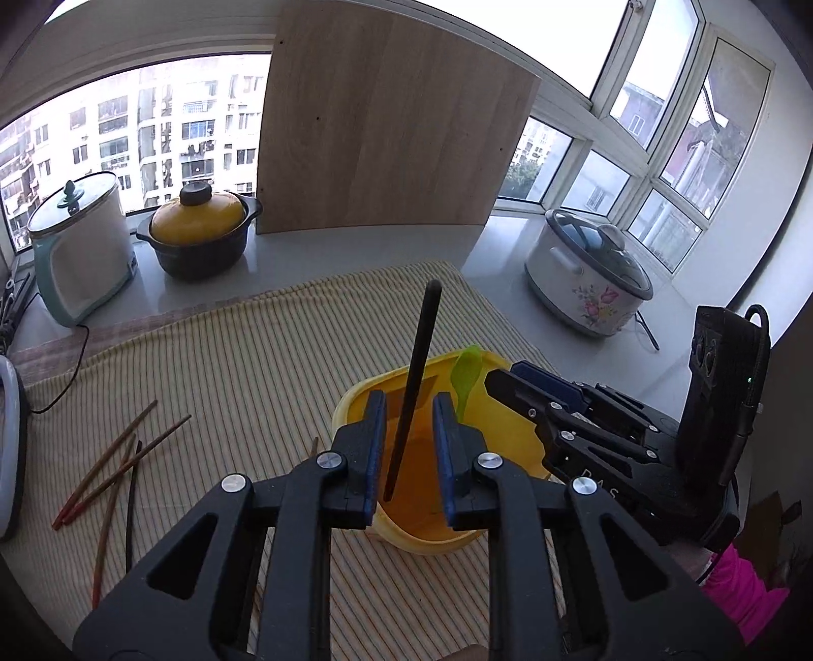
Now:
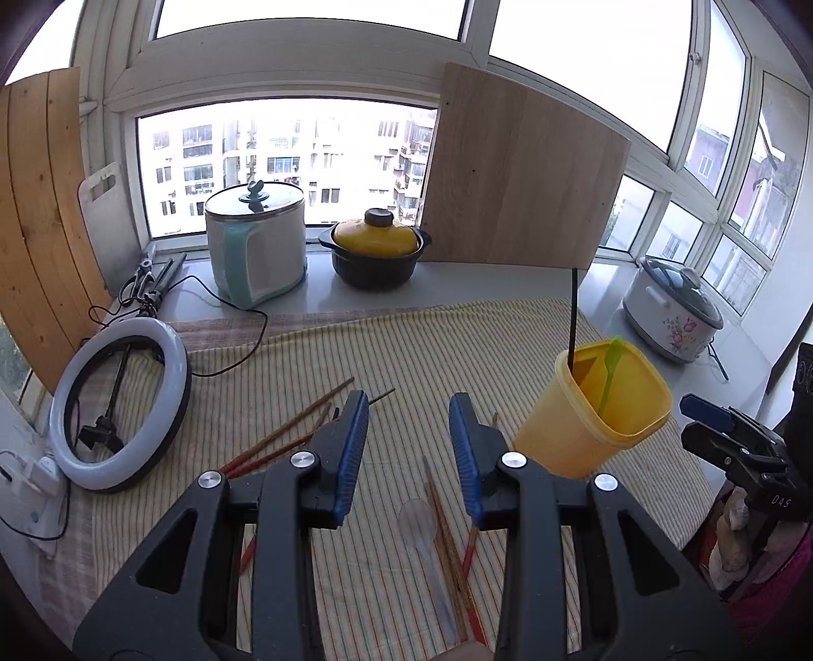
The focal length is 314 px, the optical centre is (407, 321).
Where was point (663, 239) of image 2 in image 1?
[586, 190]
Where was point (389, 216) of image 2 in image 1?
[205, 190]
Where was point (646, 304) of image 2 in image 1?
[551, 269]
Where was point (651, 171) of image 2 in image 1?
[567, 115]
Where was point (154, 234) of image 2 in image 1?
[18, 248]
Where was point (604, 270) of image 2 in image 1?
[510, 224]
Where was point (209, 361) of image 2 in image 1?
[43, 394]
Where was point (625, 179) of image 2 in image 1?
[532, 122]
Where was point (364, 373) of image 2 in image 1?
[173, 392]
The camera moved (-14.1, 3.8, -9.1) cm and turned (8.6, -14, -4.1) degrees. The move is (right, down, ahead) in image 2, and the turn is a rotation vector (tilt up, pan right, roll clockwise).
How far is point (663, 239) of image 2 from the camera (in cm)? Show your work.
In image 1: (586, 190)
Lens distortion: too large to triangulate
Estimated depth ≈ 107.7 cm
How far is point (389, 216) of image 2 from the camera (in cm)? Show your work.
In image 1: (205, 190)
Lens distortion: too large to triangulate
Estimated depth ≈ 50.5 cm
